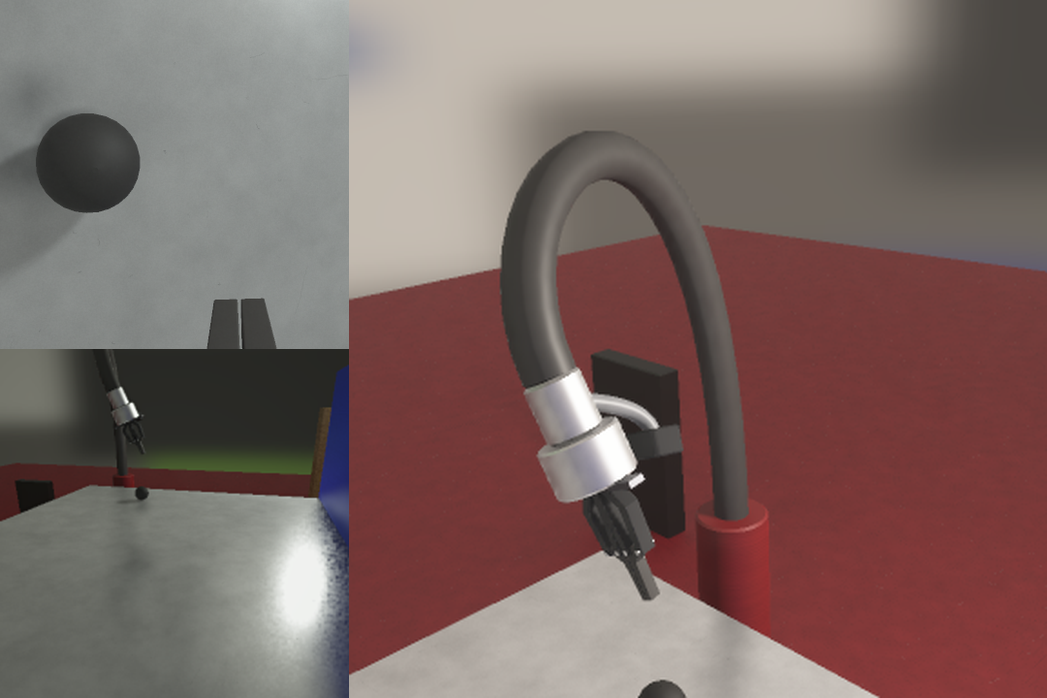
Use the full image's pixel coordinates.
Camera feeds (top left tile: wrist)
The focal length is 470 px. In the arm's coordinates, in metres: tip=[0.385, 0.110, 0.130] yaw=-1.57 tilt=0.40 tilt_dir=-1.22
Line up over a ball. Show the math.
Ball: pixel (87, 163)
Spot straight below the gripper: (124, 193)
Gap right in the picture ≈ -0.021 m
Gap up in the picture ≈ 0.024 m
Picture right, in the arm's axes = (cos(yaw), sin(yaw)) = (cos(-1.57), sin(-1.57)) = (0.001, -1.000)
Picture up, in the arm's axes = (-sin(yaw), cos(yaw)) = (1.000, 0.001)
Move = gap right × picture right + gap up × picture up = -0.021 × (0.001, -1.000) + 0.024 × (1.000, 0.001) = (0.024, 0.021) m
Goal = tip + move = (0.385, 0.110) + (0.024, 0.021) = (0.409, 0.131) m
Length of the move = √(0.024² + 0.021²) = 0.032 m
Lined up before moving (within 0.02 m)? 0.032 ≥ 0.02, so no
